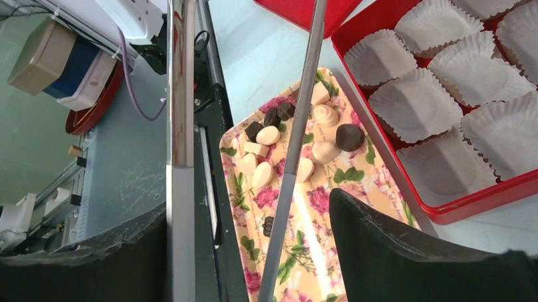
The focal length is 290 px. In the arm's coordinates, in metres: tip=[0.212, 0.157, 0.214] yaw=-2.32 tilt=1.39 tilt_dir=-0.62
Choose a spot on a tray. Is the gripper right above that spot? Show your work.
Tray: pixel (310, 287)
Where the gripper would land: (375, 249)
Gap right in the picture ≈ -0.079 m
Gap up in the picture ≈ -0.034 m
Picture right, in the arm's axes = (cos(yaw), sin(yaw)) = (cos(-2.32), sin(-2.32)) = (-0.681, -0.732)
Picture up, in the arm's axes = (-sin(yaw), cos(yaw)) = (0.732, -0.681)
Move = gap right × picture right + gap up × picture up = -0.079 × (-0.681, -0.732) + (-0.034) × (0.732, -0.681) = (0.029, 0.081) m
Goal = tip + move = (0.212, 0.157) + (0.029, 0.081) = (0.241, 0.238) m
Distance to move = √(0.029² + 0.081²) = 0.086 m
Lined up (within 0.02 m)? 0.086 ≥ 0.02, so no
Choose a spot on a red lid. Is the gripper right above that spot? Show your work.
Red lid: pixel (302, 13)
Where the gripper would land: (375, 249)
Gap right in the picture ≈ -0.051 m
Gap up in the picture ≈ 0.401 m
Picture right, in the arm's axes = (cos(yaw), sin(yaw)) = (cos(-2.32), sin(-2.32)) = (-0.681, -0.732)
Picture up, in the arm's axes = (-sin(yaw), cos(yaw)) = (0.732, -0.681)
Move = gap right × picture right + gap up × picture up = -0.051 × (-0.681, -0.732) + 0.401 × (0.732, -0.681) = (0.328, -0.236) m
Goal = tip + move = (0.212, 0.157) + (0.328, -0.236) = (0.540, -0.079) m
Distance to move = √(0.328² + (-0.236)²) = 0.404 m
Lined up (within 0.02 m)? 0.404 ≥ 0.02, so no
